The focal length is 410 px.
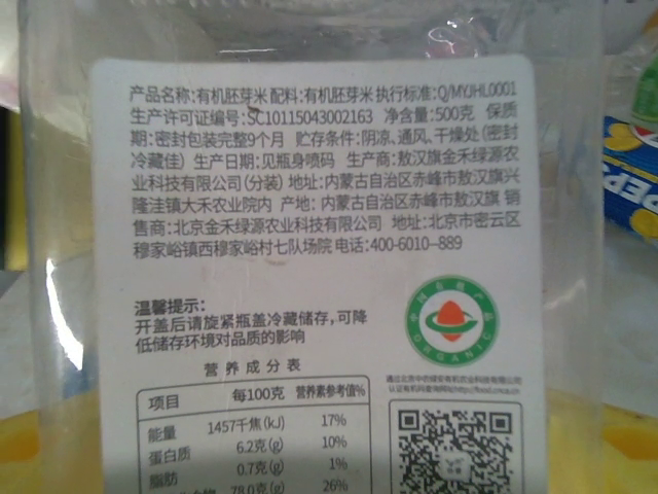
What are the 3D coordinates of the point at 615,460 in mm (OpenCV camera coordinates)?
(44, 32, 62)

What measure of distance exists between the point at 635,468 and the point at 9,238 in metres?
0.184

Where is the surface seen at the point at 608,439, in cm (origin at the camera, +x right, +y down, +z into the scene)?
(4.6, 3.1, 6.6)

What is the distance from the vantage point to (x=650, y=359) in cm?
22.1

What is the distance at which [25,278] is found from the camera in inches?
21.76

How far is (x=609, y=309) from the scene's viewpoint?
24.3cm

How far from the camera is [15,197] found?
0.143 m

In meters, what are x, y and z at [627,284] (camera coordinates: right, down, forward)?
(0.184, 0.020, 0.246)

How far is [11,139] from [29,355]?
41.2cm

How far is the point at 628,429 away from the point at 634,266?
23.2 cm

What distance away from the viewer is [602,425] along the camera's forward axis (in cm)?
6.9

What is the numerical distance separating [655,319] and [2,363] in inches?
24.26

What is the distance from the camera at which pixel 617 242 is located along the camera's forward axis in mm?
263

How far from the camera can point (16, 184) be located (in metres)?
0.143

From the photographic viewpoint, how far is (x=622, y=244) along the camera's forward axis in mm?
261

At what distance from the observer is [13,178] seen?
14.2cm
